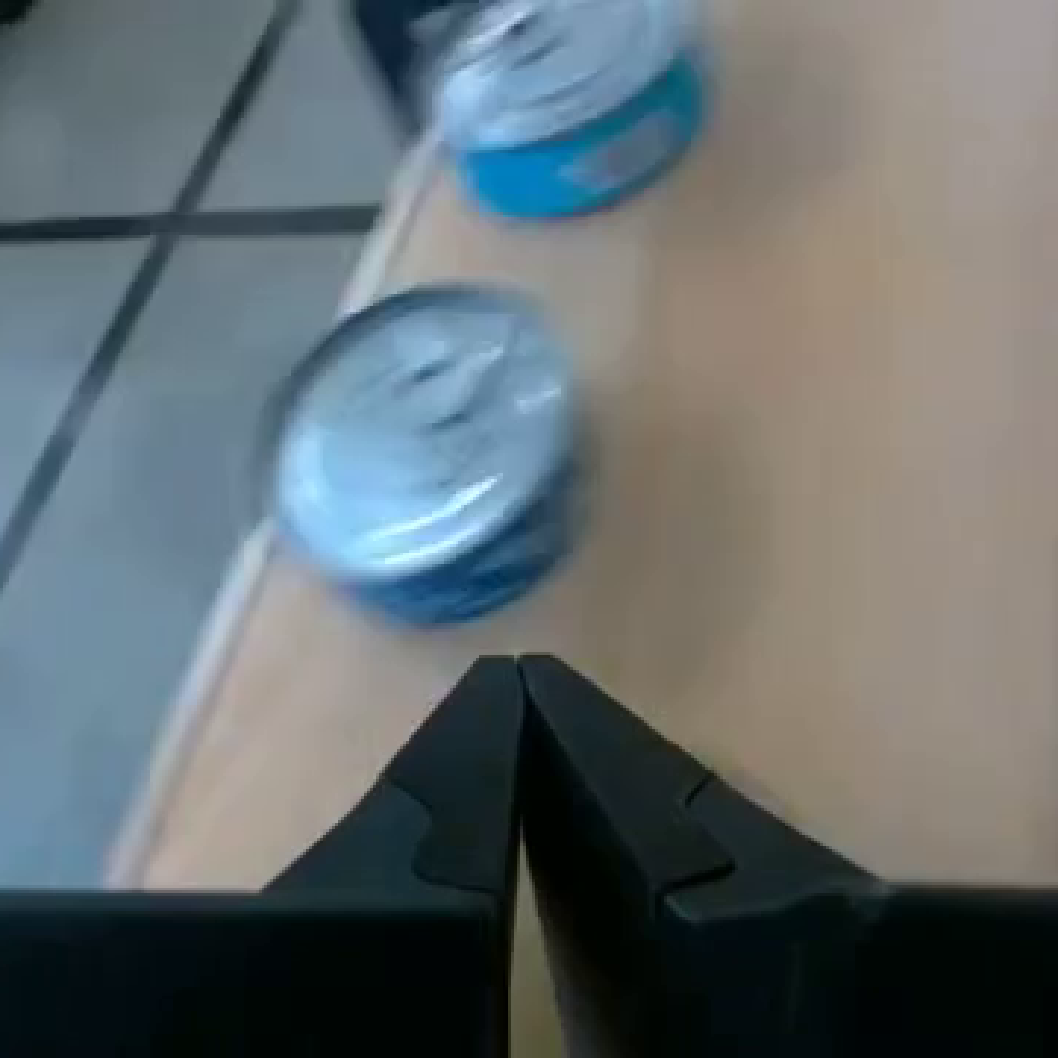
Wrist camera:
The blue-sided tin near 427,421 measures 7.6 centimetres across.
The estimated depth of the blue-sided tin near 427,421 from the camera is 22.8 centimetres.
